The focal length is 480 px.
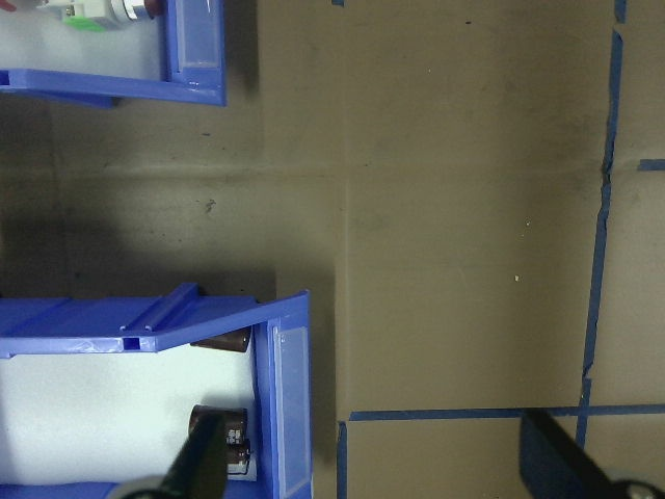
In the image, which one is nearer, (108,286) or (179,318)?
(179,318)

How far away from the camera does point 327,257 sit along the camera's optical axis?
44.0cm

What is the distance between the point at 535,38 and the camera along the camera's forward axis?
40.8 cm

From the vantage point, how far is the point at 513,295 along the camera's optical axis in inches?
17.71

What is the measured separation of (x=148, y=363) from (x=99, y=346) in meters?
0.143

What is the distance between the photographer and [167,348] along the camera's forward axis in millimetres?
298

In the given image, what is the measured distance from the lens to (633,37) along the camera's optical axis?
409mm

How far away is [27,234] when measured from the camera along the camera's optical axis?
0.431 meters

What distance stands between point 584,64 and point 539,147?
7.7 cm

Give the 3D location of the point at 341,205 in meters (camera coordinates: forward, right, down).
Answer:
(0.431, 0.004, -0.039)

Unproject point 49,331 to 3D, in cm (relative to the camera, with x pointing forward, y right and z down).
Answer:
(32.3, -19.3, 5.5)

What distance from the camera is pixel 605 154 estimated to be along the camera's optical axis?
0.427 metres

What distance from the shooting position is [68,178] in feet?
1.386

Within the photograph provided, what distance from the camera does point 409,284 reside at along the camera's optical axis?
17.56 inches

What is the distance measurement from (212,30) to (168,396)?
0.313m

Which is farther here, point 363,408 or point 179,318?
point 363,408

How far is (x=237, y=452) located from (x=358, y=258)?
0.205 metres

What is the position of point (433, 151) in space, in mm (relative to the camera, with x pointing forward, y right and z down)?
(424, 86, -86)

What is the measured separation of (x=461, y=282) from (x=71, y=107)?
37.8 centimetres

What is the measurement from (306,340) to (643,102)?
35.7cm

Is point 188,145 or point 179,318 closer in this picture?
point 179,318
